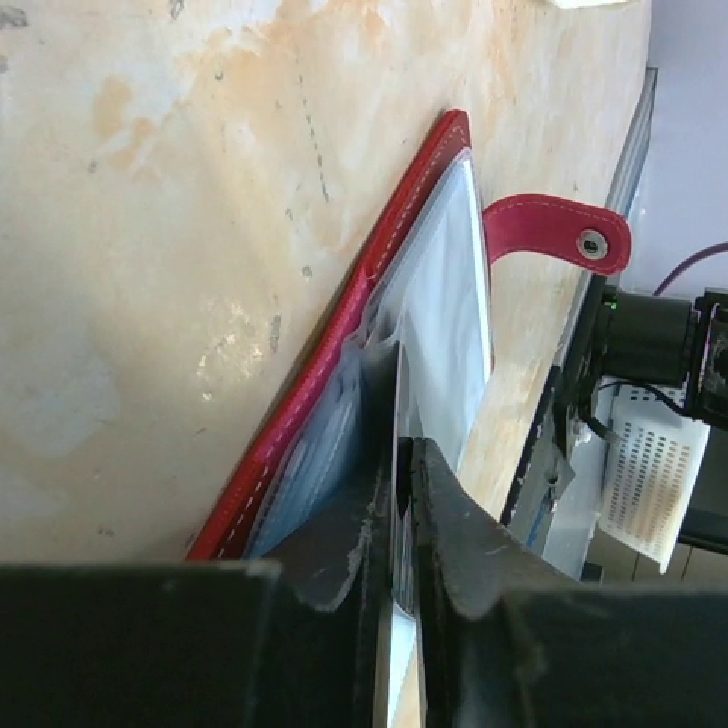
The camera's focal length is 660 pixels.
**Question:** Please find the distance between the red card holder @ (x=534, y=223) and the gripper's fingertips. [centimetres] Roughly is fine.
**Answer:** About 9 cm straight-line.

